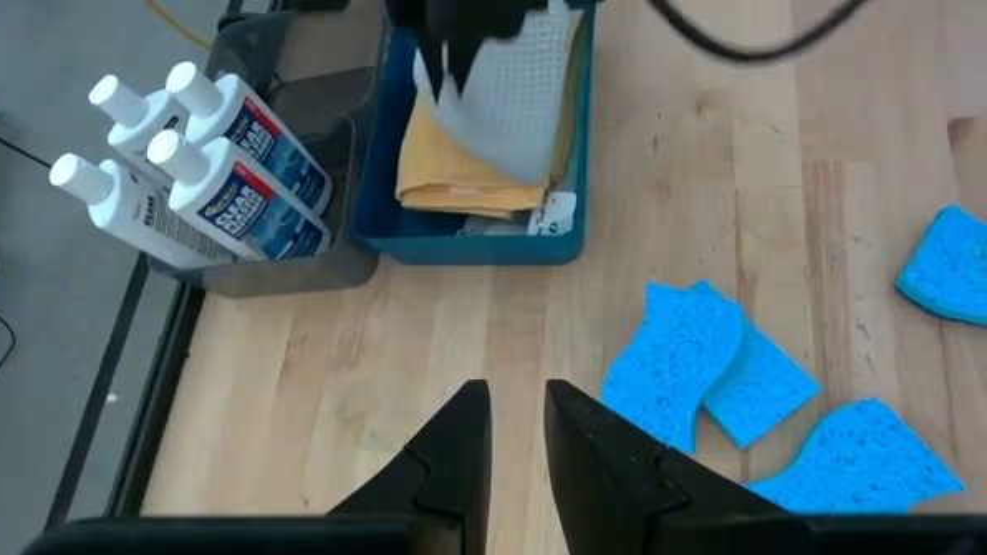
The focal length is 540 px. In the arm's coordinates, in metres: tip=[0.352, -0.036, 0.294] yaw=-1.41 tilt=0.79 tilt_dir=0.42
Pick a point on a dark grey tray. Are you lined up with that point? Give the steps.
Dark grey tray: at (295, 275)
Where the gripper would land, going straight down: (583, 494)
Gap right in the picture ≈ -0.227 m
Gap up in the picture ≈ 0.179 m
Picture right, in the arm's axes = (cos(yaw), sin(yaw)) = (cos(-1.41), sin(-1.41)) = (0.160, -0.987)
Picture up, in the arm's axes = (-sin(yaw), cos(yaw)) = (0.987, 0.160)
Move = gap right * picture right + gap up * picture up = -0.227 * (0.160, -0.987) + 0.179 * (0.987, 0.160) = (0.140, 0.253) m
New position = tip + move = (0.352, -0.036) + (0.140, 0.253) = (0.492, 0.217) m
Distance to move = sqrt(0.140^2 + 0.253^2) = 0.289 m
Lined up (within 0.02 m)? 0.289 >= 0.02, so no
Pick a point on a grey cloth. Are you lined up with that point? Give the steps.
Grey cloth: at (510, 100)
Where the gripper would land, going straight down: (583, 494)
Gap right in the picture ≈ -0.022 m
Gap up in the picture ≈ 0.255 m
Picture right, in the arm's axes = (cos(yaw), sin(yaw)) = (cos(-1.41), sin(-1.41)) = (0.160, -0.987)
Picture up, in the arm's axes = (-sin(yaw), cos(yaw)) = (0.987, 0.160)
Move = gap right * picture right + gap up * picture up = -0.022 * (0.160, -0.987) + 0.255 * (0.987, 0.160) = (0.248, 0.063) m
New position = tip + move = (0.352, -0.036) + (0.248, 0.063) = (0.600, 0.027) m
Distance to move = sqrt(0.248^2 + 0.063^2) = 0.256 m
Lined up (within 0.02 m)? 0.256 >= 0.02, so no
